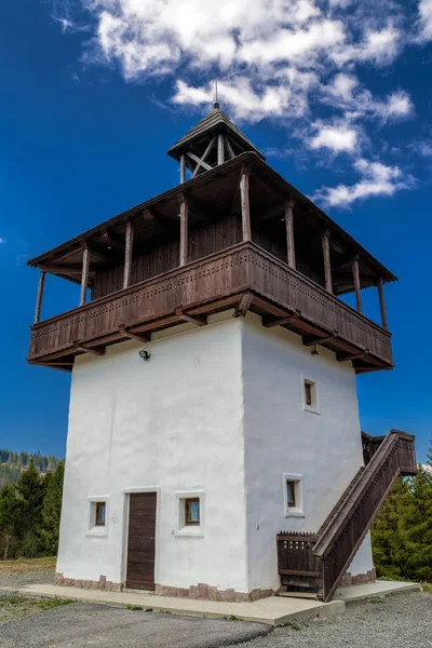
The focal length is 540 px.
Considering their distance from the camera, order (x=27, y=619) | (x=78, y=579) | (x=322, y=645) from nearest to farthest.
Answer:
1. (x=322, y=645)
2. (x=27, y=619)
3. (x=78, y=579)

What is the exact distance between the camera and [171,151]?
19734mm

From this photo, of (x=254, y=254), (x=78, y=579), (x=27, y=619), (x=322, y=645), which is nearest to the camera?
(x=322, y=645)

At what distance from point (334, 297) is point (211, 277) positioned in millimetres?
4229

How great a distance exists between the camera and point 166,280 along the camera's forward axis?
13.3 metres

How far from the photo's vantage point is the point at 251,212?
598 inches

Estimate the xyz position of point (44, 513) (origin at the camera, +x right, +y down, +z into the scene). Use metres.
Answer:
(-17.03, 18.85, 53.62)

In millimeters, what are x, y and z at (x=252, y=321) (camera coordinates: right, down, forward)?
(870, -65, 12961)

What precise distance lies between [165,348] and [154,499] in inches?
149

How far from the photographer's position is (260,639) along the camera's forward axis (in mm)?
8203

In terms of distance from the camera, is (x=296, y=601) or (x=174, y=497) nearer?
(x=296, y=601)

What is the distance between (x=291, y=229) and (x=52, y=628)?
33.0ft

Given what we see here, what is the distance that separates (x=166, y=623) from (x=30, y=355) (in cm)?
981

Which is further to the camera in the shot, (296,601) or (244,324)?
(244,324)

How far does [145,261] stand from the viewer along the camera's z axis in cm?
1691

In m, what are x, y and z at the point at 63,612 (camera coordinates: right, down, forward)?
(-2.98, 5.63, 10.51)

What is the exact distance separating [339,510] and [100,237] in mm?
10093

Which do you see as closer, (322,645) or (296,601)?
(322,645)

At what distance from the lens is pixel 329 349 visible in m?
16.1

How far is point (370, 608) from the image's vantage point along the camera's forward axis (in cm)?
1158

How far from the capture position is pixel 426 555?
35.4 meters

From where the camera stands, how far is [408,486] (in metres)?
42.3

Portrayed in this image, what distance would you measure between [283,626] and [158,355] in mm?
7205
